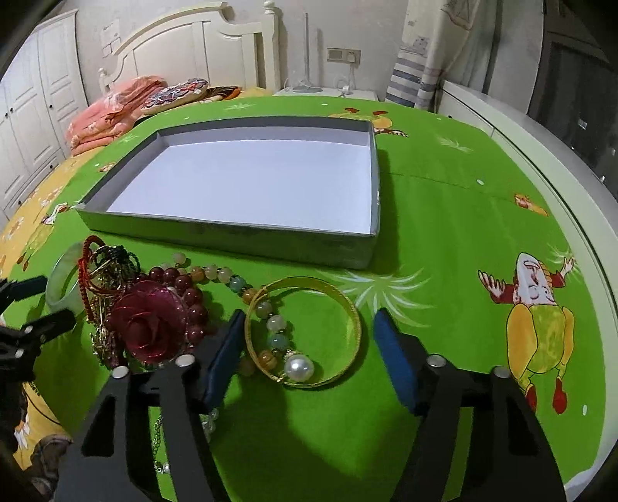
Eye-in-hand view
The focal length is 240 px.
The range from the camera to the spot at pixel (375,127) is 0.293 meters.
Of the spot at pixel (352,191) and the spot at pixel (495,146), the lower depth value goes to the spot at pixel (352,191).
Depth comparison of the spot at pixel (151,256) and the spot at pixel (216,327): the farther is the spot at pixel (151,256).
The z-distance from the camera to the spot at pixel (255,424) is 0.090 meters.
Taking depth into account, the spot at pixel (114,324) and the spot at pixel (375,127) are 0.356 meters apart.
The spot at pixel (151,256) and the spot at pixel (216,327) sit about 0.087 meters from each other.
